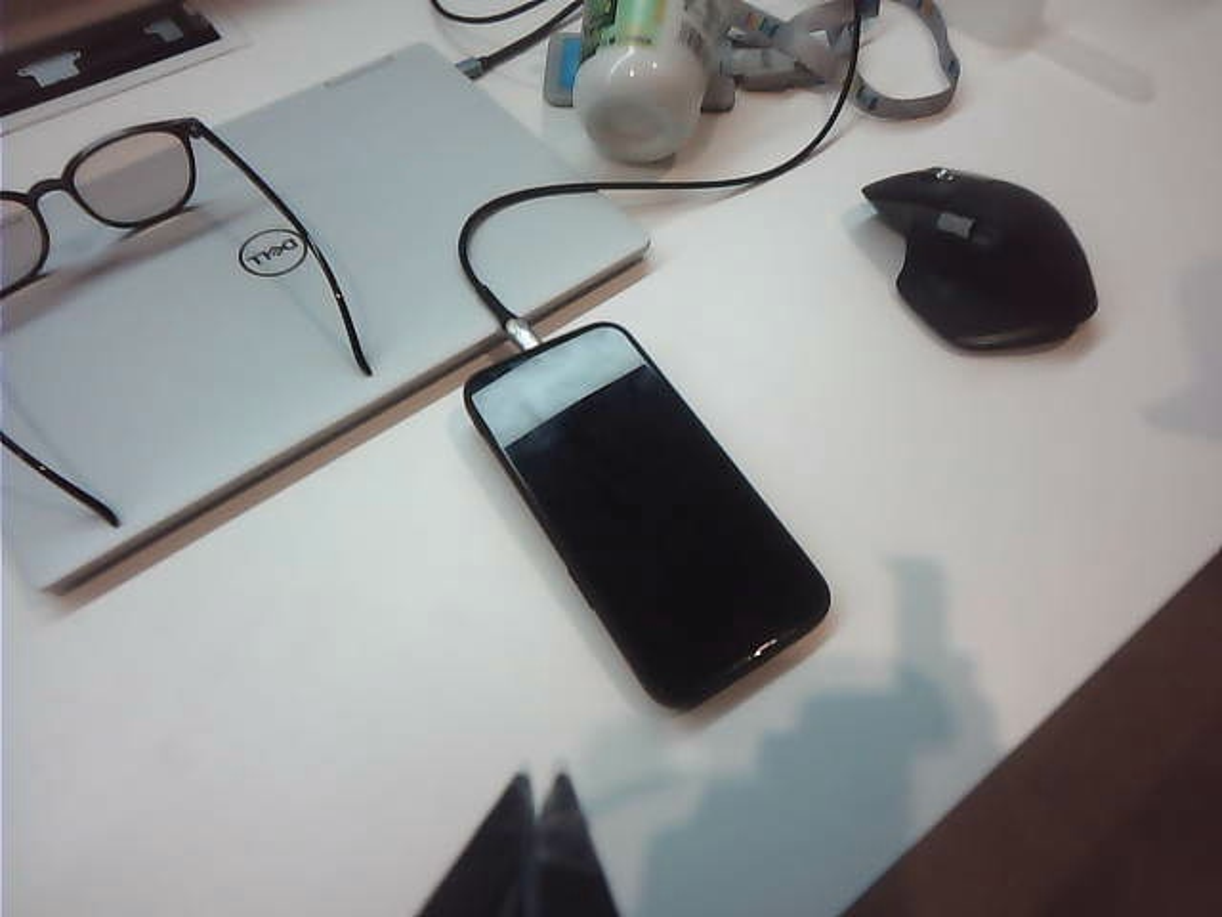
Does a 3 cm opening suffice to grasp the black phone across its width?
No.
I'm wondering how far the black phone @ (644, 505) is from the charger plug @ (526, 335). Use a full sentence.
The distance from the charger plug to the black phone is 9.9 cm.
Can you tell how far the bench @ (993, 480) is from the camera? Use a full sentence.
The z-distance from the camera to the bench is 36.9 cm.
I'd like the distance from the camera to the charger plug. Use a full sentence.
In camera coordinates, the charger plug has a depth of 38.4 cm.
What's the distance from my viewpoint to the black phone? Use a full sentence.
Along the camera's viewing axis, the black phone is 34.2 cm out.
